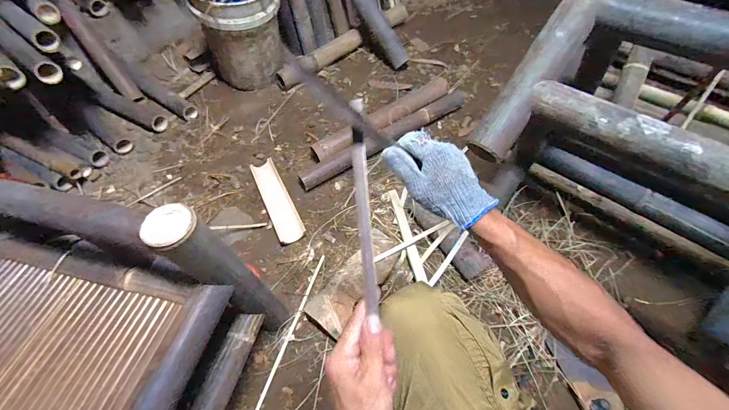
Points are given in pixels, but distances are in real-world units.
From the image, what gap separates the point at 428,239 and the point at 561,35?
1.825 feet

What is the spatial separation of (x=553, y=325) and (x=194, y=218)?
0.477m

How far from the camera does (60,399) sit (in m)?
0.467

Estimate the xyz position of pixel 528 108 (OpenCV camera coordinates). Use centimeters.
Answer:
(27.4, -16.1, 53.9)

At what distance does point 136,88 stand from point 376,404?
150.2 cm

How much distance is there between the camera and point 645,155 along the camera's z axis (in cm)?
47.7

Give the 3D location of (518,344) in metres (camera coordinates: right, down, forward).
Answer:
(0.369, 0.335, 0.776)

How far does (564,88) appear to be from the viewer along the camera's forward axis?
1.696ft

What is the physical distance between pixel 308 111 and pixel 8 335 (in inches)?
38.67

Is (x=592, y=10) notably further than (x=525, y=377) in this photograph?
No

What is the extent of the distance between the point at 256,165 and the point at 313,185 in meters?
0.242

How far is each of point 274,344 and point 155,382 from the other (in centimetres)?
34.5

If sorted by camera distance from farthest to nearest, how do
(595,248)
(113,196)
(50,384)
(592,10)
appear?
(113,196) > (595,248) > (592,10) > (50,384)

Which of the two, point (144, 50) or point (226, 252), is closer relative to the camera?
point (226, 252)

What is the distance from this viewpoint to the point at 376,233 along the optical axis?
878 mm

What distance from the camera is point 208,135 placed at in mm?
1218

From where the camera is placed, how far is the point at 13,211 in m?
0.517

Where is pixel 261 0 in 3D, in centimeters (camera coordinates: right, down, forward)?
(-33.8, -66.9, 105.7)

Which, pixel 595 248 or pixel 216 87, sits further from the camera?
pixel 216 87

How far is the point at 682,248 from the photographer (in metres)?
0.823

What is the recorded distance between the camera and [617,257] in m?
0.887

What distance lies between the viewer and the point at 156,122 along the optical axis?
1.189 meters

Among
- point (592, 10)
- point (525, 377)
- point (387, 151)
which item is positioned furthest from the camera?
point (525, 377)
